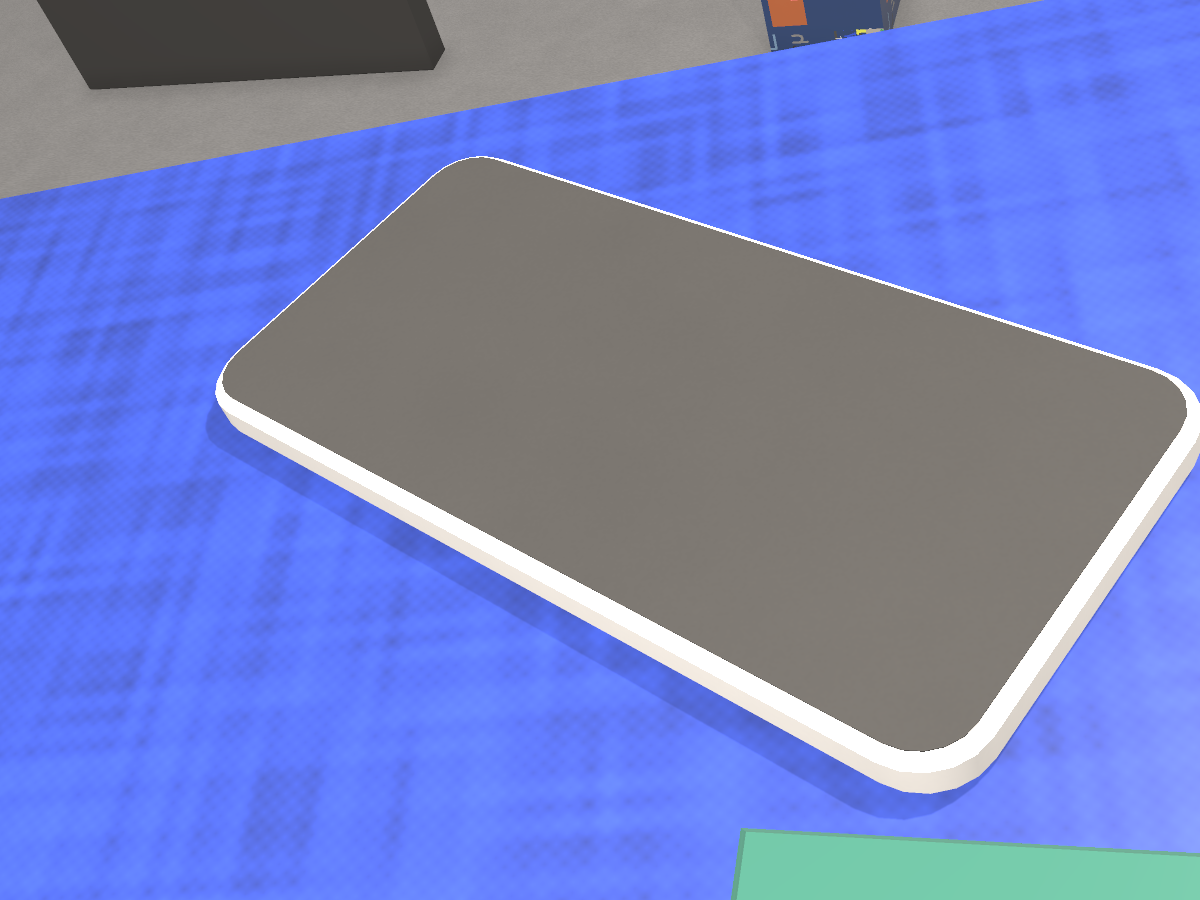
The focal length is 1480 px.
The estimated distance from the phone seen at (x=730, y=455) to pixel (x=381, y=175) is 12.3 cm.
From where the picture was taken, pixel (x=481, y=247) is about 26.7 cm away.
The z-distance from the camera to the phone seen at (x=730, y=455) is 21.8 cm.
From the viewpoint of this photo, pixel (x=1074, y=440) is 20.3 cm away.
